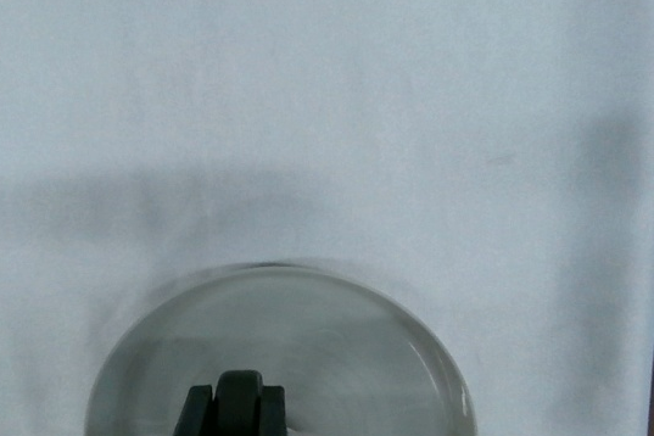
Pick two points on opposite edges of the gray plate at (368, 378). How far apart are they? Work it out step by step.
Physical size: about 17.3 cm
Opposite edges: (109, 356), (467, 389)
Apparent size = sqrt((467 - 109)^2 + (389 - 356)^2) = 360 px
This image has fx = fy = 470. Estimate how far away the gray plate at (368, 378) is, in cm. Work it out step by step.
Depth = focal length * physical size / apparent size = 470 * 17.3 / 360 = 22.6 cm
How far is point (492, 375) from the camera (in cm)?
22.8
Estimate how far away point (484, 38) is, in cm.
20.1
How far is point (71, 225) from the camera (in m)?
0.225
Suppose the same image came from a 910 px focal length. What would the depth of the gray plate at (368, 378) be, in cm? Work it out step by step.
Depth = focal length * physical size / apparent size = 910 * 17.3 / 360 = 43.7 cm
